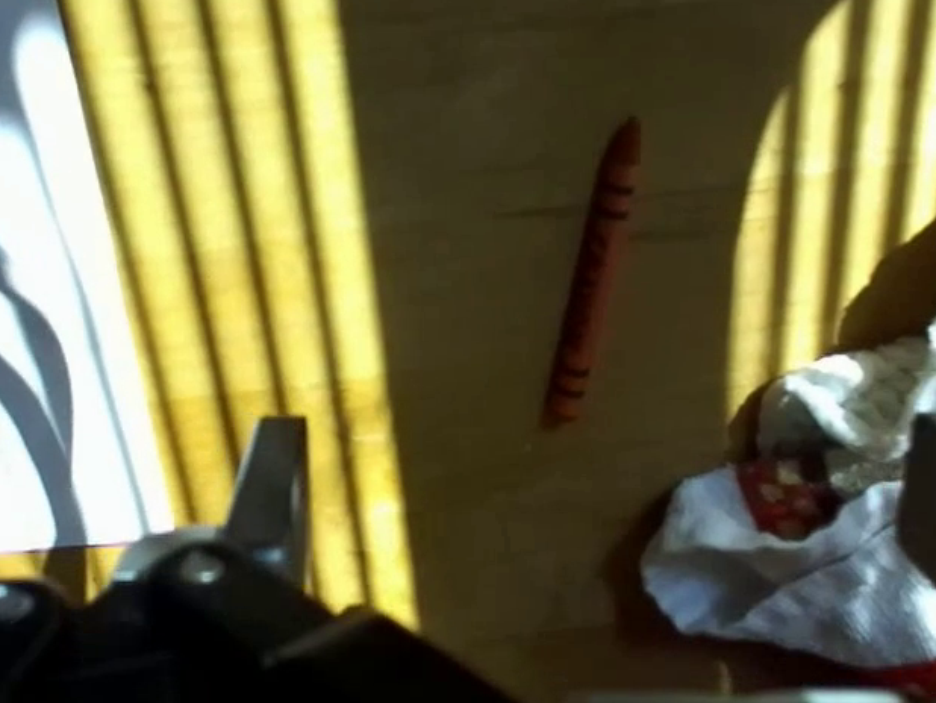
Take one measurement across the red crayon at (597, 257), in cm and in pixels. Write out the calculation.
Physical size ≈ 8.8 cm
Endpoints: (558, 426), (631, 116)
Size in pixels = √((631 - 558)² + (426 - 116)²) = 318 px
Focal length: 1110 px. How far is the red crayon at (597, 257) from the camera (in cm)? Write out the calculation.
Distance from the camera = focal length × physical size / size in pixels = 1110 × 8.8 / 318 = 30.7 cm
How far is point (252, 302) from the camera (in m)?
0.287
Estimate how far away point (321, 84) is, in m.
0.263
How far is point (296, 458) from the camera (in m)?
0.140
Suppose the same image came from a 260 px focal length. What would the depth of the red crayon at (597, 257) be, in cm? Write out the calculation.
Distance from the camera = focal length × physical size / size in pixels = 260 × 8.8 / 318 = 7.2 cm
